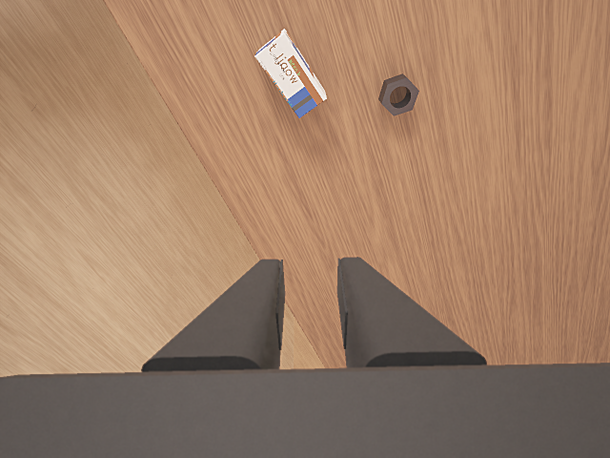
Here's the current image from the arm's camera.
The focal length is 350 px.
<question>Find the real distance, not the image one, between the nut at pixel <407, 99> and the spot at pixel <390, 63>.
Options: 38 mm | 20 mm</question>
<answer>38 mm</answer>
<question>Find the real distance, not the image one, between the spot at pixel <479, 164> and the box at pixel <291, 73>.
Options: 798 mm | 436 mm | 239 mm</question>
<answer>239 mm</answer>
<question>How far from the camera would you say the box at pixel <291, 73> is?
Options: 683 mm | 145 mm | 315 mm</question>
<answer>315 mm</answer>
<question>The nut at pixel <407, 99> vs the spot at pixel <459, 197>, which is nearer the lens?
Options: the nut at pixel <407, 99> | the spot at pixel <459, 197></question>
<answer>the nut at pixel <407, 99></answer>
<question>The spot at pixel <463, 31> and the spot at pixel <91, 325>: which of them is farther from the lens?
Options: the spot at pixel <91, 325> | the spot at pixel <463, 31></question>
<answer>the spot at pixel <91, 325></answer>
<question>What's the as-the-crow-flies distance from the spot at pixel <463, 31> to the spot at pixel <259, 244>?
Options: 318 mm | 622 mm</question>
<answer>318 mm</answer>
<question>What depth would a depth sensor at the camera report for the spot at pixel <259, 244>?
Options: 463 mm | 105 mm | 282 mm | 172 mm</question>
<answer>463 mm</answer>
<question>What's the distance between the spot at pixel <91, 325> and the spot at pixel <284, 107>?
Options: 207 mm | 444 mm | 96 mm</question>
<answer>444 mm</answer>
